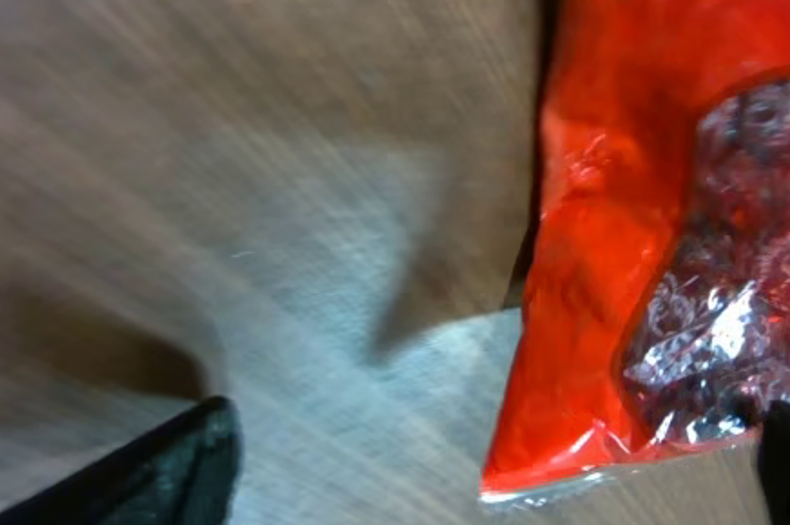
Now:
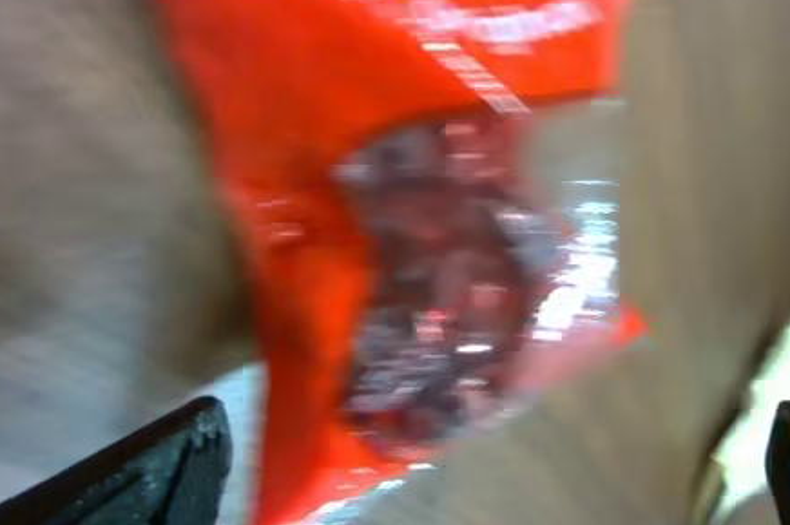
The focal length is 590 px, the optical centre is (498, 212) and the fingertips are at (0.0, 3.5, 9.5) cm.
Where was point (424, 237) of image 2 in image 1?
[755, 207]
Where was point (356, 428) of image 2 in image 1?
[624, 396]
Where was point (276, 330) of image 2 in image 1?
[551, 275]
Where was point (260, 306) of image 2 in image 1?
[541, 248]
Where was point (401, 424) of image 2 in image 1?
[666, 406]
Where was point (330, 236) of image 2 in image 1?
[638, 190]
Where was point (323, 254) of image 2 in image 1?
[621, 208]
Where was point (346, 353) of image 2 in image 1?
[635, 316]
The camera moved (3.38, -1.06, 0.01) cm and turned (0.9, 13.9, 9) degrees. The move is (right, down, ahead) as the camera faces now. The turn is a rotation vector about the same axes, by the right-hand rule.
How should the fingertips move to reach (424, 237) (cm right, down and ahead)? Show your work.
In image 1: (755, 207)
Lens distortion: small
With the camera's turn undone = (755, 207) rotated by (-0.9, -13.9, -9) degrees = (596, 190)
Shift in x = 596 - 424 = 172 px
Pixels from centre = 596 - 498 = 98 px
Depth = (focal length × move right - pixels from centre × move ahead) / shift = (590 × 3.38 - 98 × 0.01) / 172 = (1994.2 - 0.98) / 172 = 1993.22 / 172 = 11.6 cm
Right of the camera = (x - centre x) × depth / focal length = (424 - 498) × 11.6 / 590 = -1.5 cm
Down from the camera = (y - centre y) × depth / focal length = (237 - 212) × 11.6 / 590 = 0.5 cm
From the fingertips = (right, down, depth) - fingertips = (-1.5, 0.5, 11.6) - (0.0, 3.5, 9.5) = (-1.5, -3.0, 2.1) cm
Between the fingers? no
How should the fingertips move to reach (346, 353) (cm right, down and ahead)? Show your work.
In image 1: (635, 316)
Lens distortion: small
With the camera's turn undone = (635, 316) rotated by (-0.9, -13.9, -9) degrees = (505, 311)
Shift in x = 505 - 346 = 159 px
Pixels from centre = 505 - 498 = 7 px
Depth = (focal length × move right - pixels from centre × move ahead) / shift = (590 × 3.38 - 7 × 0.01) / 159 = (1994.2 - 0.07) / 159 = 1994.13 / 159 = 12.5 cm
Right of the camera = (x - centre x) × depth / focal length = (346 - 498) × 12.5 / 590 = -3.2 cm
Down from the camera = (y - centre y) × depth / focal length = (353 - 212) × 12.5 / 590 = 3.0 cm
From the fingertips = (right, down, depth) - fingertips = (-3.2, 3.0, 12.5) - (0.0, 3.5, 9.5) = (-3.2, -0.5, 3.0) cm
Between the fingers? no
